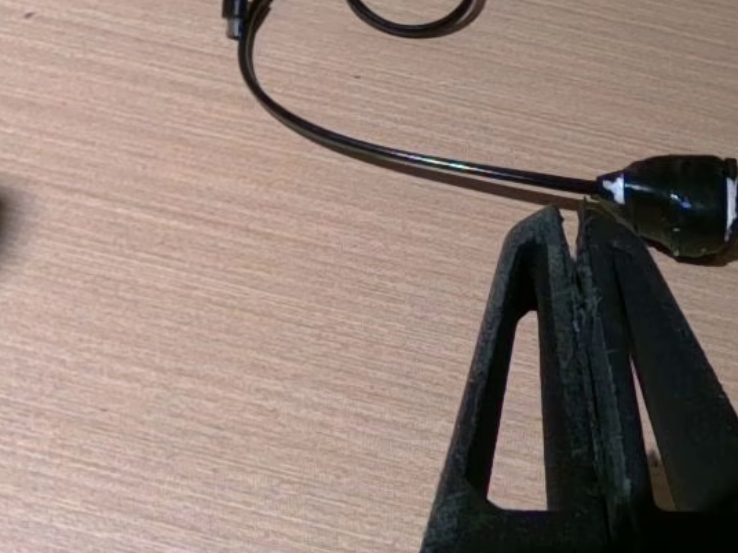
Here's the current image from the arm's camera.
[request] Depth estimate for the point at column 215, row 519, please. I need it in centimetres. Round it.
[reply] About 23 cm.
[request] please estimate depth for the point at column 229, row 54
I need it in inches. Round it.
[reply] About 13 in.
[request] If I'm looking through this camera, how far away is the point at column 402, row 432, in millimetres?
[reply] About 241 mm.
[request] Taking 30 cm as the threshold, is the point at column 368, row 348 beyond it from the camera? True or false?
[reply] False.
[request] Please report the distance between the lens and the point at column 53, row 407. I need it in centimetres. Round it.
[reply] About 25 cm.
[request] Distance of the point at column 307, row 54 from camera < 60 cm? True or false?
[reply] True.
